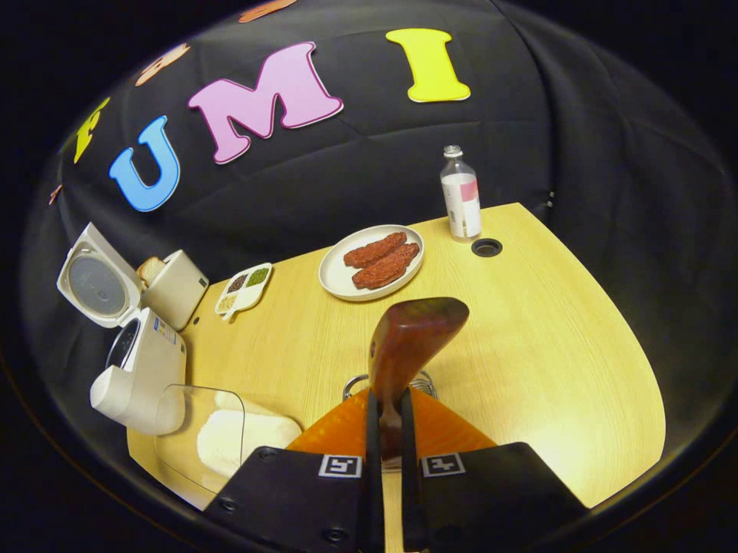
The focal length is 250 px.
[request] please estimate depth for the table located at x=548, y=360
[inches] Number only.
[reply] 8.3
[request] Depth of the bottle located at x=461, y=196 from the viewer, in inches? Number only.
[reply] 14.0
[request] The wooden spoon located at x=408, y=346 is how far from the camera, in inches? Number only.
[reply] 3.5
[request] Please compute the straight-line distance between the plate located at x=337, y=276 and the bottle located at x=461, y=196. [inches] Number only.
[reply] 10.8
